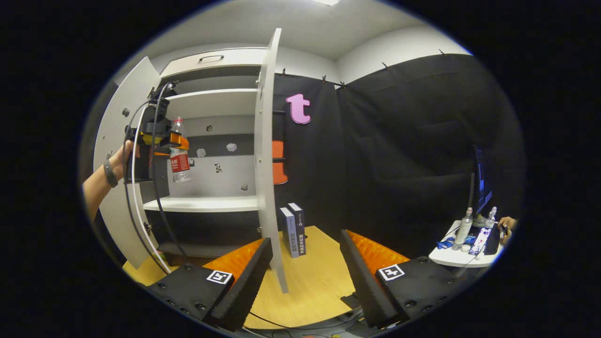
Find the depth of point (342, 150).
Around 1149 millimetres.

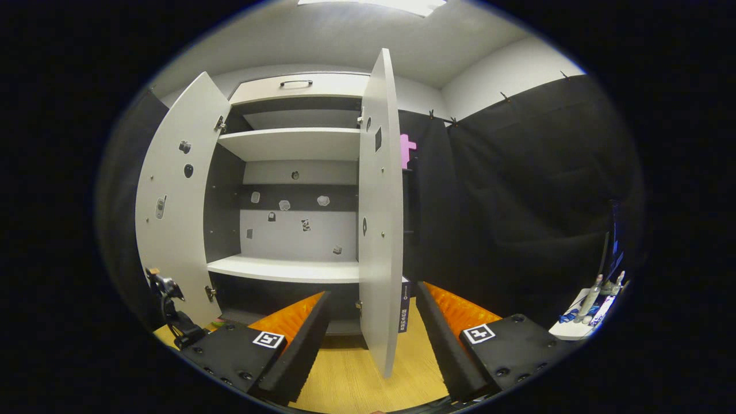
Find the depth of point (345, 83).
Around 467 millimetres.

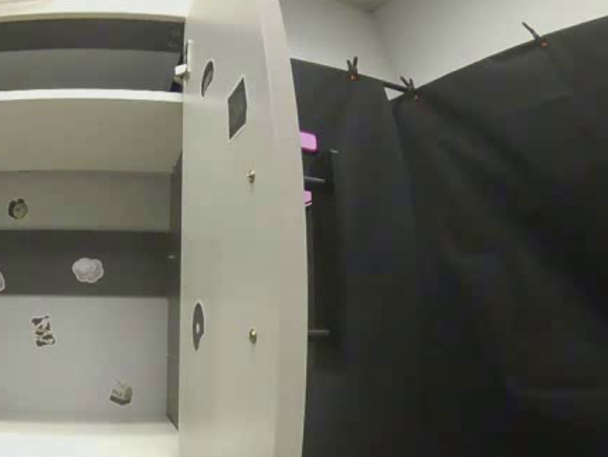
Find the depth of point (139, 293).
Around 661 millimetres.

